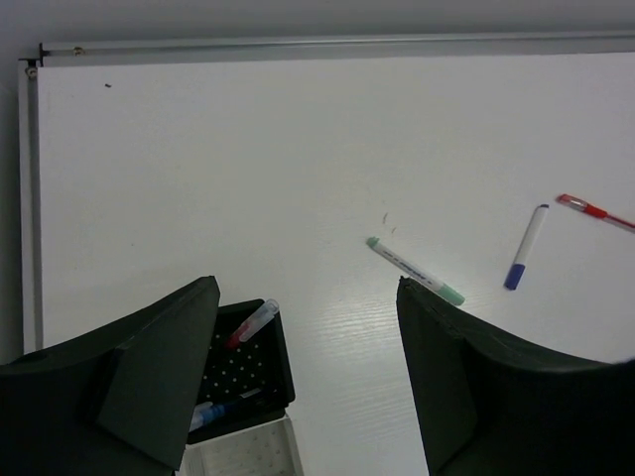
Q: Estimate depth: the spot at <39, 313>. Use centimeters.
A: 37.0 centimeters
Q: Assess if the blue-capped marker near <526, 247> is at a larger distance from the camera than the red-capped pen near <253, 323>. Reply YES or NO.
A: YES
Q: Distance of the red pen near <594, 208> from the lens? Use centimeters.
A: 49.6 centimeters
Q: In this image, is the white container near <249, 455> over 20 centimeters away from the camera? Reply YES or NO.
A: YES
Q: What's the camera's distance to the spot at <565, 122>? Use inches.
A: 21.1 inches
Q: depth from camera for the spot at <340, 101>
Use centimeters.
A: 47.4 centimeters
